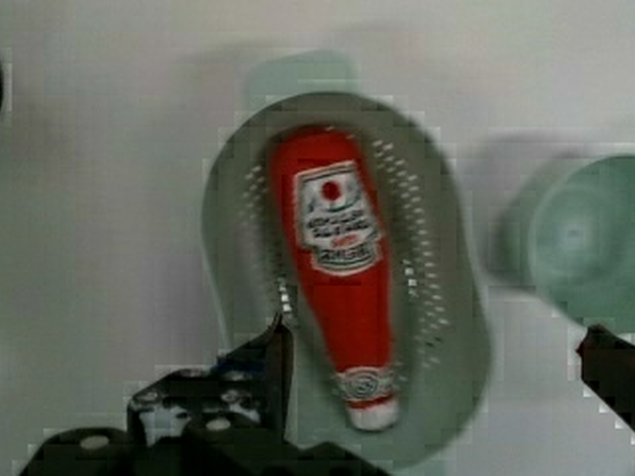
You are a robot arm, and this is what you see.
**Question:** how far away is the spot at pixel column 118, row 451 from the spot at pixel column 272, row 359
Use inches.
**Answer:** Around 1.8 in.

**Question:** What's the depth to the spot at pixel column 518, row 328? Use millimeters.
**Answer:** Around 444 mm.

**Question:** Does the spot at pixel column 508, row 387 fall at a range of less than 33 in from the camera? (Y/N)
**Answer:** Y.

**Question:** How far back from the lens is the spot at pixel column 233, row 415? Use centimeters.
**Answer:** Around 10.5 cm.

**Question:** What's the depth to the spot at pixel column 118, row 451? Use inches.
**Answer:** Around 3.7 in.

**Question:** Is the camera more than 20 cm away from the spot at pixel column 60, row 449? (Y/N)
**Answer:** N.

